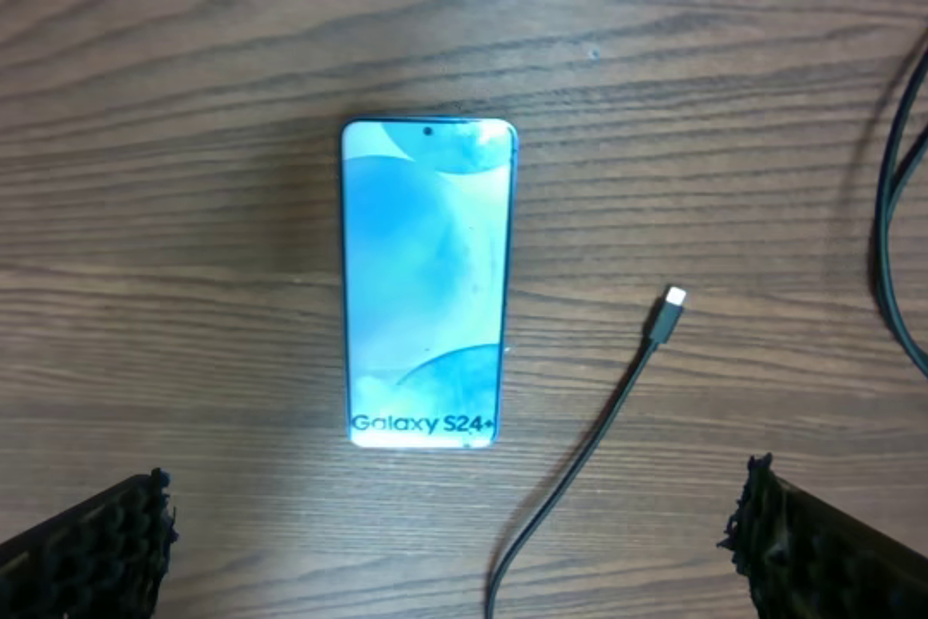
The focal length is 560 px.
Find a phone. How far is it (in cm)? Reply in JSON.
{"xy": [428, 165], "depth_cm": 23.8}
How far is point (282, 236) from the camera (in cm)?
25.5
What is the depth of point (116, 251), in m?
0.254
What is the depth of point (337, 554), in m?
0.315
